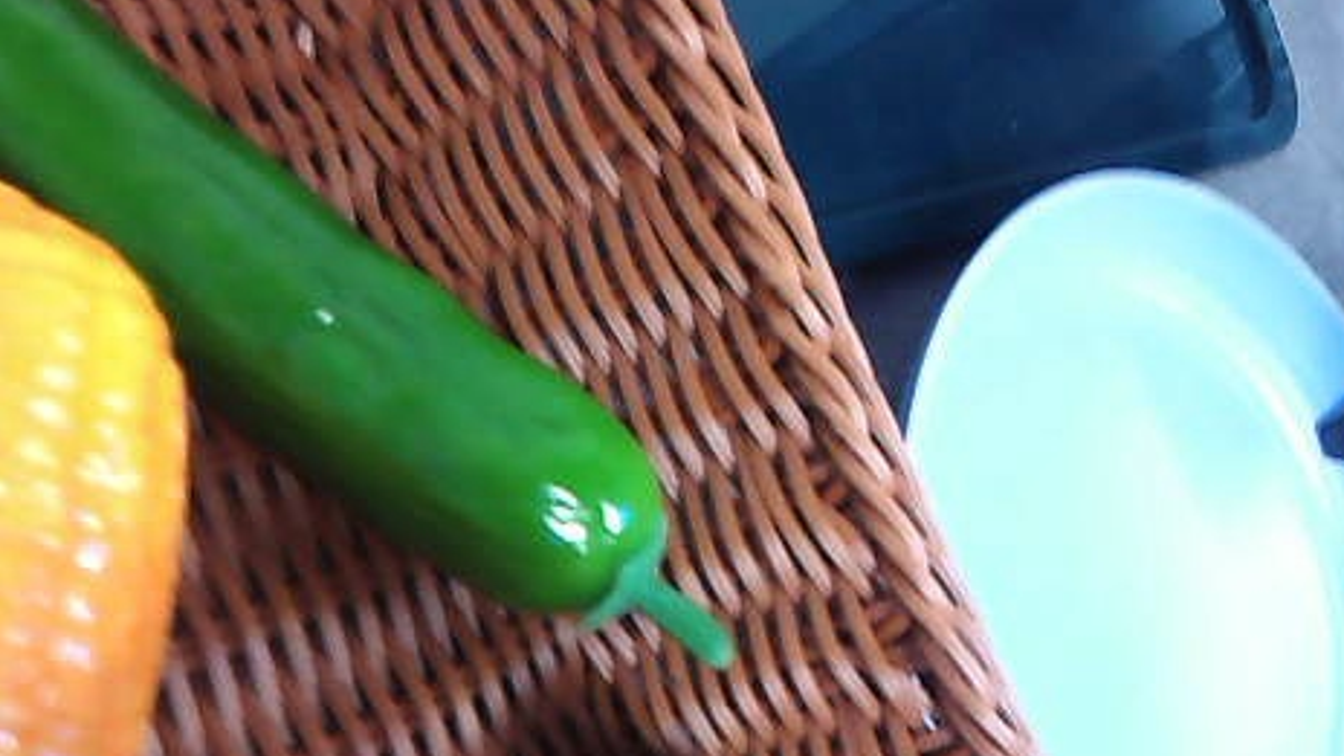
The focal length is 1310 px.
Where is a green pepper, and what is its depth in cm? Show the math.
Location: (314, 334)
Opposite edges: (203, 391), (346, 220)
Span in the image = √((346 − 203)² + (391 − 220)²) = 223 px
Real span ≈ 3.0 cm
Depth = focal length × real span / span in the image = 1310 × 3.0 / 223 = 17.6 cm
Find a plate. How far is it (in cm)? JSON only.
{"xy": [1220, 603], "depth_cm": 33.5}
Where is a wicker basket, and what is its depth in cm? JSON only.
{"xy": [479, 44], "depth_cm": 20.0}
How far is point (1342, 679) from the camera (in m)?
0.359
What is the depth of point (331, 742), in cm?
19.0
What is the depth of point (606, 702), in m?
0.216
